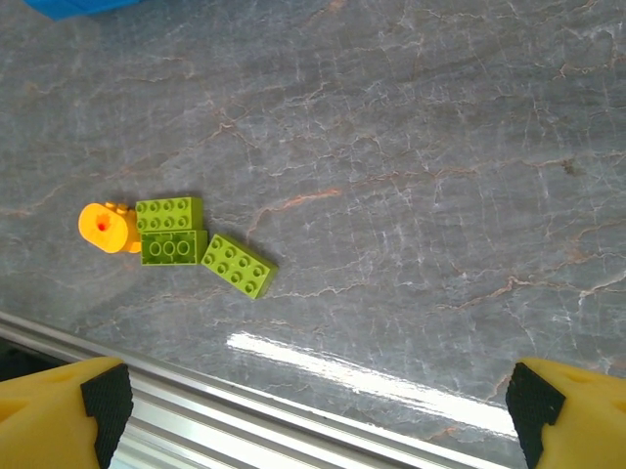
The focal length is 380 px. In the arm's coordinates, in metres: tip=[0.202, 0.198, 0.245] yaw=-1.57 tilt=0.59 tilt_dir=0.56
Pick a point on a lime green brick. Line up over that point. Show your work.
Lime green brick: at (168, 248)
Going straight down, the gripper lands at: (413, 285)
Error right in the picture ≈ -0.225 m
Error up in the picture ≈ 0.030 m
Picture right, in the arm's axes = (cos(yaw), sin(yaw)) = (cos(-1.57), sin(-1.57)) = (0.001, -1.000)
Picture up, in the arm's axes = (-sin(yaw), cos(yaw)) = (1.000, 0.001)
Move = error right · picture right + error up · picture up = -0.225 · (0.001, -1.000) + 0.030 · (1.000, 0.001) = (0.030, 0.225) m
Target = tip + move = (0.202, 0.198) + (0.030, 0.225) = (0.232, 0.423) m
Distance to move = √(0.030² + 0.225²) = 0.227 m
Lined up already (within 0.02 m)? 0.227 ≥ 0.02, so no
